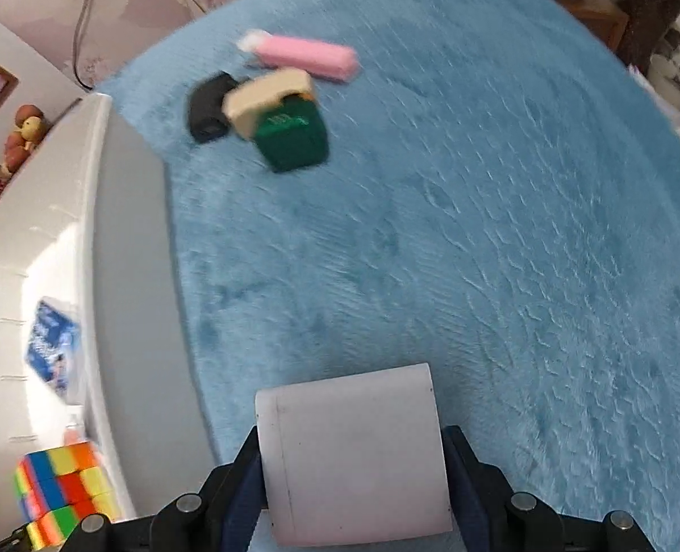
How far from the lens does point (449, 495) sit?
0.075 metres

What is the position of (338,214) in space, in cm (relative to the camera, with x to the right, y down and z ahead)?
(-0.1, -3.5, 19.8)

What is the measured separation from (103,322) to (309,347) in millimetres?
105

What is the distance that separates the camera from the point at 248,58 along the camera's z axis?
10.75 inches

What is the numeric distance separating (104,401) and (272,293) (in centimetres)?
10.6

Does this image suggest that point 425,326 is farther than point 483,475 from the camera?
Yes

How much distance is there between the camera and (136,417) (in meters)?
0.126

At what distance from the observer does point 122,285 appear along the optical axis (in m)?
0.154

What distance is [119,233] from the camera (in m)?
0.165

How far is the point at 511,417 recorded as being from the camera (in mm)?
145

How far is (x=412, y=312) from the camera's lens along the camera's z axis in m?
0.172

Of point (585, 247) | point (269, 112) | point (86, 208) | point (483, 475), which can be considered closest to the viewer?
point (483, 475)

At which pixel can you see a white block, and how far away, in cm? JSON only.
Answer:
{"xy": [352, 458], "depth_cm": 8.6}

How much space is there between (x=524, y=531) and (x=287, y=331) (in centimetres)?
15.0

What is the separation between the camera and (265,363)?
0.181 metres

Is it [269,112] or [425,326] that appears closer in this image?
[425,326]

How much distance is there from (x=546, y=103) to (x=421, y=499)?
0.820 ft

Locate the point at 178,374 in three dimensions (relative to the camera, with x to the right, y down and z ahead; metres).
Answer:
(-0.091, 0.051, 0.174)
